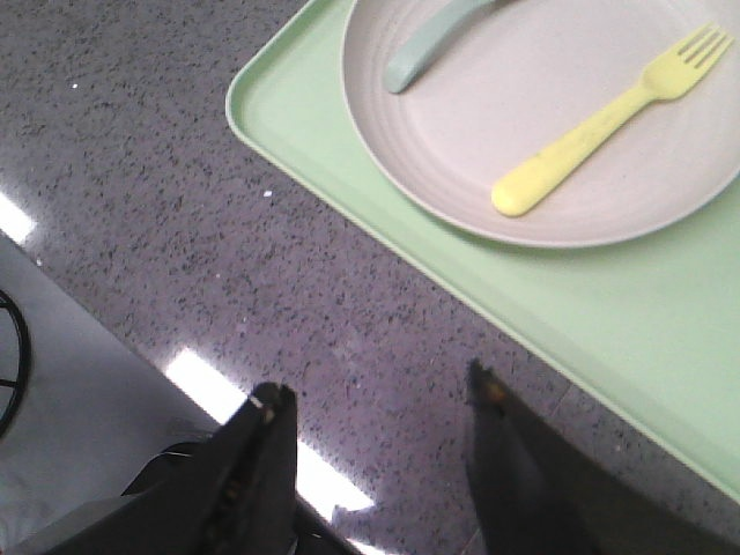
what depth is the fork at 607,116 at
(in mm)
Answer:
Roughly 315 millimetres
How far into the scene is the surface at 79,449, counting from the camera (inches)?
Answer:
Roughly 44.0 inches
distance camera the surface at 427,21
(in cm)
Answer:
Roughly 35.2 centimetres
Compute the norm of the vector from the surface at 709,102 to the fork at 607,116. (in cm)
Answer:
Roughly 6.0 centimetres
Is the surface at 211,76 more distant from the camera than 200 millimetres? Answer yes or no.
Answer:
Yes
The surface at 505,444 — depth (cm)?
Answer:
Roughly 8.6 centimetres
